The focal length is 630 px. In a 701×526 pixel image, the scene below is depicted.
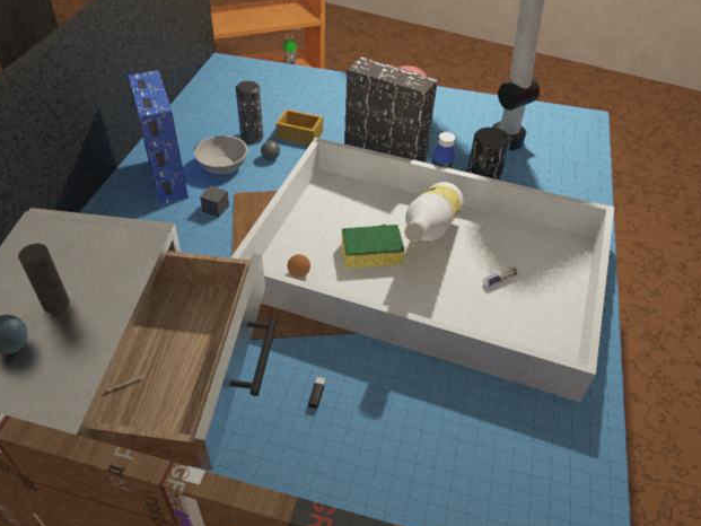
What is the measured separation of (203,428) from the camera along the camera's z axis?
0.645 meters

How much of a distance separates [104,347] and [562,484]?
0.640 metres

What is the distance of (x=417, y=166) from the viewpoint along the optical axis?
4.169ft

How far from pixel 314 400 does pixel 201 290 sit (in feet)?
0.802

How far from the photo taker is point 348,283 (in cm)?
113.3

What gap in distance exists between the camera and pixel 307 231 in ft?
4.019

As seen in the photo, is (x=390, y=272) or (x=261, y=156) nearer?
(x=390, y=272)

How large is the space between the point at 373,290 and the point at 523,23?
2.042 ft

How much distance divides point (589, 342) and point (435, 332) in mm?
234

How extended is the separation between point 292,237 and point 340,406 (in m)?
0.379

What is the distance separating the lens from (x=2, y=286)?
0.747 meters

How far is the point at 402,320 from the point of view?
0.996 meters

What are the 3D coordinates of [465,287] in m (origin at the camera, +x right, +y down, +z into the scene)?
(0.206, 0.044, 1.138)

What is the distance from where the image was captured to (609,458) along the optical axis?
921 millimetres

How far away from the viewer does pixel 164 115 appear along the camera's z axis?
3.755 ft

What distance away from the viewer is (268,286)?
41.64 inches

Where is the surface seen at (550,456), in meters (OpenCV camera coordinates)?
(0.287, 0.279, 0.919)

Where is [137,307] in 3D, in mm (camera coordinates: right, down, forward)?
(-253, 53, 738)

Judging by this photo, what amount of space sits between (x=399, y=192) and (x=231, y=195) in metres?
0.347
